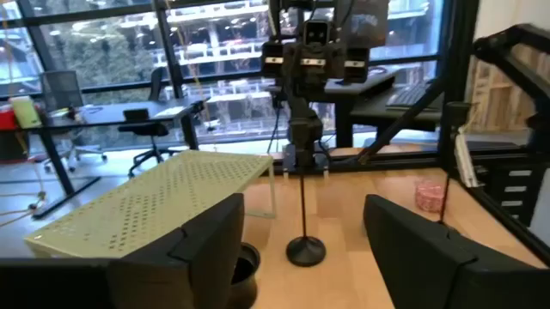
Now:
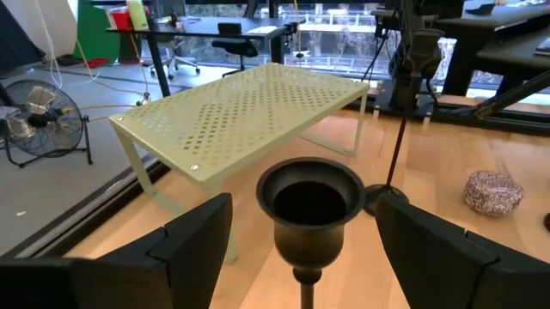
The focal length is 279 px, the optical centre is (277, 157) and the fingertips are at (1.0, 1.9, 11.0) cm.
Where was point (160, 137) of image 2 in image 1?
[82, 243]
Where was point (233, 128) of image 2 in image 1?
[154, 218]
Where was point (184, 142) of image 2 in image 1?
[108, 242]
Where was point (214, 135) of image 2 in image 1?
[137, 229]
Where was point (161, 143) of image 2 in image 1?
[84, 249]
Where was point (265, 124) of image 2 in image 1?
[189, 210]
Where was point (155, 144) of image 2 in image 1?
[78, 252]
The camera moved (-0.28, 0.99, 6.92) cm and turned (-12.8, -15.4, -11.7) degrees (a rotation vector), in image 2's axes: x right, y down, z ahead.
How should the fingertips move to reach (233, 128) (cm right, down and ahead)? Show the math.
Match in image 1: (154, 218)
Lens distortion: small, but the point shifts too little to triangulate reliably
Depth by eye ≈ 33.4 cm
Right of the camera = (x - centre x) · depth / focal length = (233 - 277) · 33.4 / 279 = -5.3 cm
Down from the camera = (y - centre y) · depth / focal length = (128 - 157) · 33.4 / 279 = -3.5 cm
Offset = (right, down, depth) - fingertips = (-5.3, -3.5, 33.4) - (1.0, 1.9, 11.0) = (-6.3, -5.4, 22.4) cm
If I closed now, would that point be between the fingertips? no
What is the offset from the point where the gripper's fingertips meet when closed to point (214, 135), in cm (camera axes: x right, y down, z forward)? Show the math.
Match in image 1: (137, 229)
Lens distortion: small
Without the rotation = (137, 229) rotated by (12.8, 15.4, 11.7) degrees = (219, 142)
Shift in y = 142 - 135 = 7 px, too small to triangulate
Depth by eye ≈ 32.1 cm
Right of the camera = (x - centre x) · depth / focal length = (214 - 277) · 32.1 / 279 = -7.2 cm
Down from the camera = (y - centre y) · depth / focal length = (135 - 157) · 32.1 / 279 = -2.5 cm
Offset = (right, down, depth) - fingertips = (-7.2, -2.5, 32.1) - (1.0, 1.9, 11.0) = (-8.2, -4.4, 21.1) cm
If I closed now, would that point be between the fingertips? no
